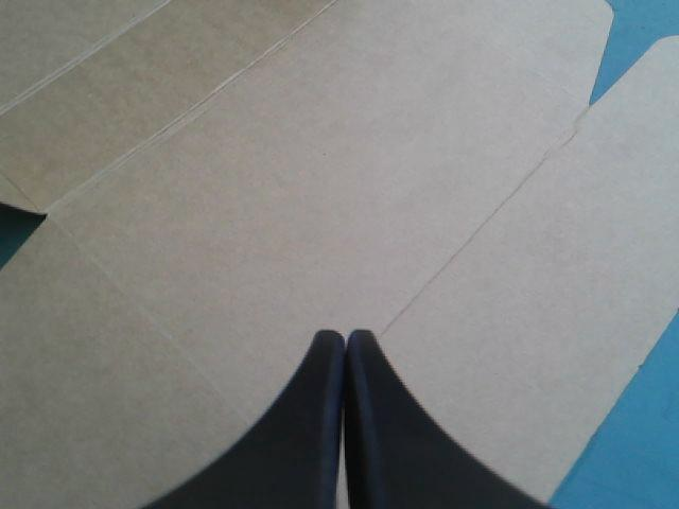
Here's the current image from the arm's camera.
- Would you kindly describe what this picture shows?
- A wrist-camera view shows dark gripper fingers at the bottom edge in front of a large, creased, pale beige sheet that looks like cardboard, with a blue surface visible at the right.
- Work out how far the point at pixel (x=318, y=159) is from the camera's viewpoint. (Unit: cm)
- 31.4 cm
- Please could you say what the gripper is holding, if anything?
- It doesn't appear to be holding anything
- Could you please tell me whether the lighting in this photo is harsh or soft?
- Soft and fairly dim
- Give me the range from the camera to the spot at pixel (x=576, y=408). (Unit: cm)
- 24.0 cm
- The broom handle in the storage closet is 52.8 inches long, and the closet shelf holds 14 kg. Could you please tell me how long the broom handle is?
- 52.8 inches
